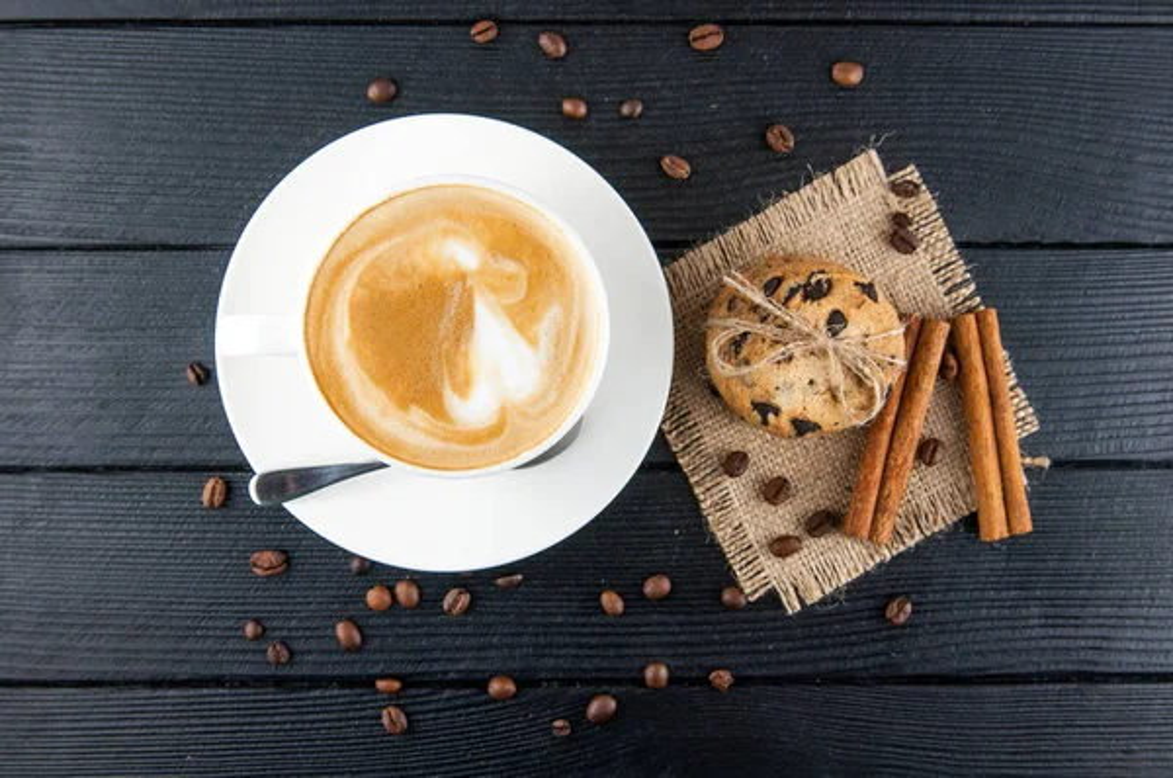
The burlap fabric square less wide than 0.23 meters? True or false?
true
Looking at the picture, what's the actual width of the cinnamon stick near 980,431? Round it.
approximately 0.01 meters
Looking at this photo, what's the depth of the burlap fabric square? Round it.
approximately 0.49 meters
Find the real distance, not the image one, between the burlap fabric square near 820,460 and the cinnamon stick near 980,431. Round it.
approximately 0.06 meters
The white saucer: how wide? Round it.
approximately 0.15 meters
